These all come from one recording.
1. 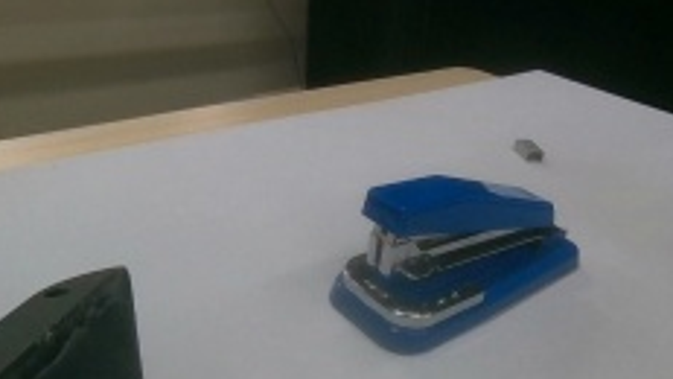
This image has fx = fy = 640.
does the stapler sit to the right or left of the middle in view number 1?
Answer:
right
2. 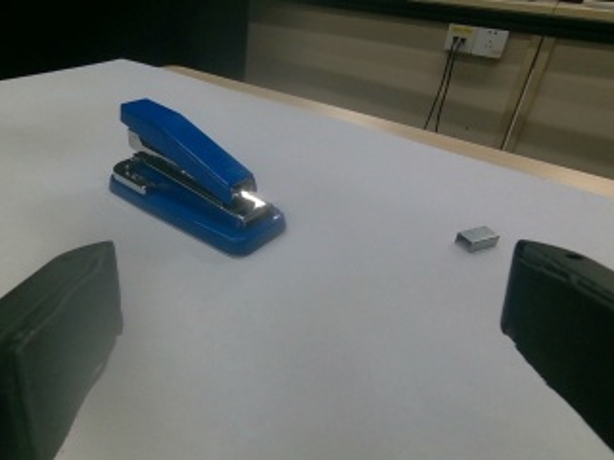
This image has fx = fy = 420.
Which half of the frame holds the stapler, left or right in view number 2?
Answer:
left
